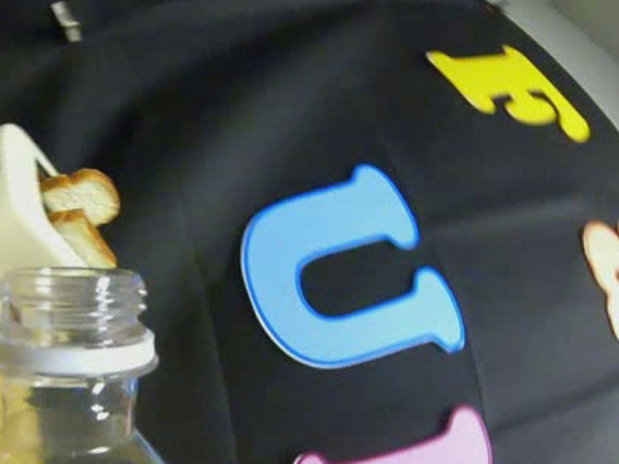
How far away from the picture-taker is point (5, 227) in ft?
1.078

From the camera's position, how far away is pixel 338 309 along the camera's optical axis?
69.3 cm

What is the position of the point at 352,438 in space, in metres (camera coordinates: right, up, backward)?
(0.074, -0.291, -0.601)

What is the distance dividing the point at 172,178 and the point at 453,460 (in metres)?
0.633

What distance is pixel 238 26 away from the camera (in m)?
0.982

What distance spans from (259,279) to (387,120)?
0.427m

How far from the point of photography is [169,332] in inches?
25.66

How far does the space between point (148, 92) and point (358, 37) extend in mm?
477

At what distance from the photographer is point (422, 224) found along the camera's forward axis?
2.568ft

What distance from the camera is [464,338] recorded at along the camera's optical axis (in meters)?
0.692

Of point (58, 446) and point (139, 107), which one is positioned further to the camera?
point (139, 107)

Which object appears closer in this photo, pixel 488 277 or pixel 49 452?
pixel 49 452

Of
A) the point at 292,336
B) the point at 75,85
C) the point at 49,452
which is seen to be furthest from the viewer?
the point at 75,85

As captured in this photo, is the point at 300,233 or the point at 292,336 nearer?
the point at 292,336

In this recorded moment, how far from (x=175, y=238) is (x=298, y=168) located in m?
0.243

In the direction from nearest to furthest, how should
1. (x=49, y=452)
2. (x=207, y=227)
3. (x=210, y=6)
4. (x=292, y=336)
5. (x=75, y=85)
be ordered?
(x=49, y=452) → (x=292, y=336) → (x=207, y=227) → (x=75, y=85) → (x=210, y=6)

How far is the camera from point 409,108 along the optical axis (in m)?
0.920

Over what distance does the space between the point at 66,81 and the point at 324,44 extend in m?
0.527

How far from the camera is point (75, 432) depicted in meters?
0.077

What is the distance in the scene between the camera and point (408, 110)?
3.007 feet

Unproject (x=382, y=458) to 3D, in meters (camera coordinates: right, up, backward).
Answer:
(0.120, -0.315, -0.591)

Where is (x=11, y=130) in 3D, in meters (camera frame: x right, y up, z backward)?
(-0.261, 0.123, -0.401)

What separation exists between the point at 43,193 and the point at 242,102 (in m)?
0.534
